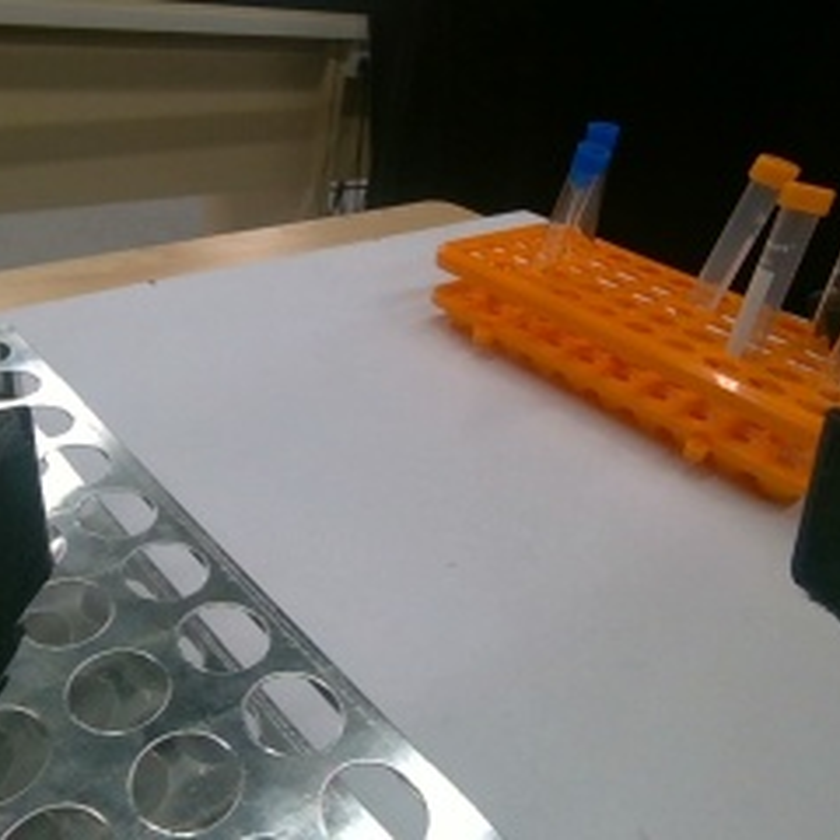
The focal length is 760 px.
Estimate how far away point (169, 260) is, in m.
0.569
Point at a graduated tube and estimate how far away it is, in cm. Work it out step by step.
Location: (806, 201)
Edges: (729, 351), (810, 188)
Apparent span = √((810 - 729)² + (351 - 188)²) = 182 px
Actual span ≈ 8.1 cm
Distance from the camera = focal length × actual span / apparent span = 760 × 8.1 / 182 = 33.8 cm
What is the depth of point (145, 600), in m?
0.166
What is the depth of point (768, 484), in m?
0.352
